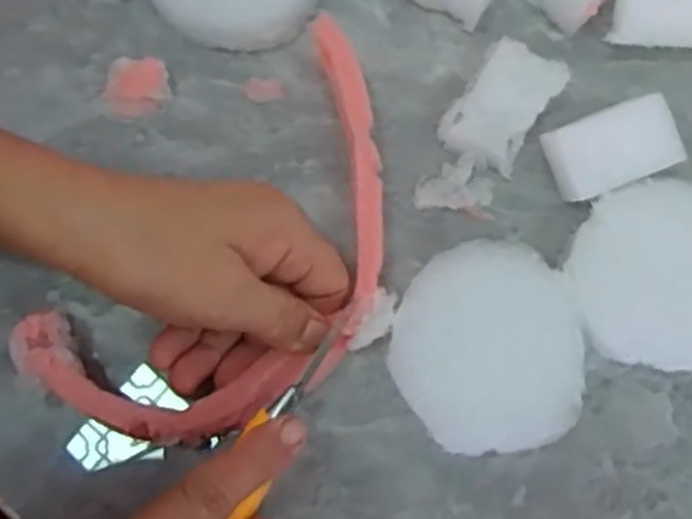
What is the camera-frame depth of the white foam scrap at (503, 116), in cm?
35.5
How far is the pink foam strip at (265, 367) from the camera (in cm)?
31.9
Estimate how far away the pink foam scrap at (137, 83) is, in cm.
35.7
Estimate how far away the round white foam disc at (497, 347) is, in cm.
32.3
